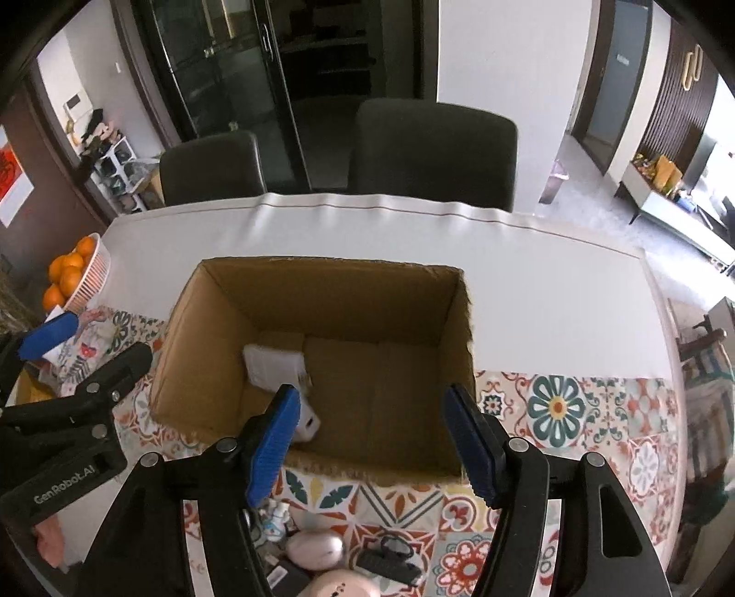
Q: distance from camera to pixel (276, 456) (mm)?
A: Somewhere near 84 mm.
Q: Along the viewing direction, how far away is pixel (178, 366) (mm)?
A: 206 mm, roughly.
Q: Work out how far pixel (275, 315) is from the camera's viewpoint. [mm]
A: 306 mm, roughly.
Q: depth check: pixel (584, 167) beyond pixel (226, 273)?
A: Yes
